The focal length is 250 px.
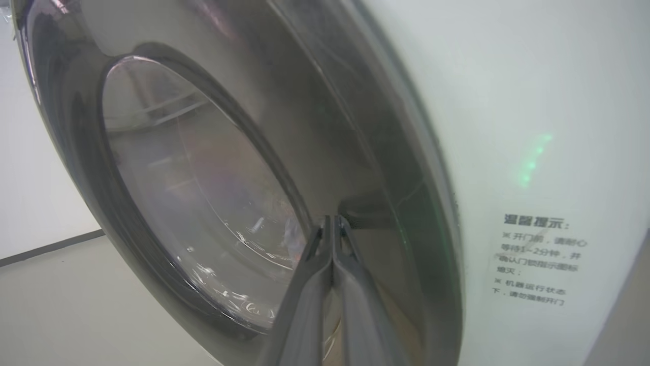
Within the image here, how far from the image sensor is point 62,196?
1.35 m

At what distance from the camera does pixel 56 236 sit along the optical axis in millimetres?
1380

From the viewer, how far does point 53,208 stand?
1.36 m

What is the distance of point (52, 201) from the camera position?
1.34 m

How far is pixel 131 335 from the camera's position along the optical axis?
2.303 feet

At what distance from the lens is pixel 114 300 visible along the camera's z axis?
33.91 inches

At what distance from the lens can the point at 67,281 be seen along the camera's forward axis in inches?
40.25
